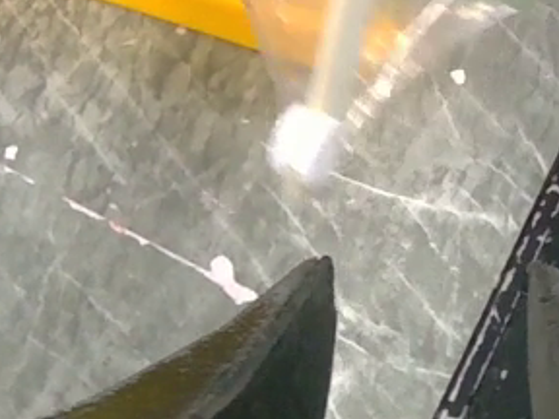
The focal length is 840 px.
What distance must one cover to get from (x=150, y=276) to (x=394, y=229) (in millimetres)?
126

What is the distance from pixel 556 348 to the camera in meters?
0.098

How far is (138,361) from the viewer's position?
1.395ft

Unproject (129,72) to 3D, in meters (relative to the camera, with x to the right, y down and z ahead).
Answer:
(-0.080, -0.076, 0.487)

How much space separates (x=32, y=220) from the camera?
45.4 cm

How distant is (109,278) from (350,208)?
125 millimetres

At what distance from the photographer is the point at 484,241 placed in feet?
1.457

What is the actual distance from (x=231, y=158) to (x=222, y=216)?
0.034m

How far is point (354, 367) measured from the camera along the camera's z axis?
1.379 feet

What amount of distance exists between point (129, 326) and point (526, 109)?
24.7cm

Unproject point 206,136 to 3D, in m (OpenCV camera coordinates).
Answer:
(-0.037, -0.040, 0.471)

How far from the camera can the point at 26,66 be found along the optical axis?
0.489 meters

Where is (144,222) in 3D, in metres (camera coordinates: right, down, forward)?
(-0.066, 0.006, 0.452)

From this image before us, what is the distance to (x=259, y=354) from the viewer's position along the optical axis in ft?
0.336

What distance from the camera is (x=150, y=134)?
18.57 inches

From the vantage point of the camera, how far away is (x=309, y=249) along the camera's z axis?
0.445m
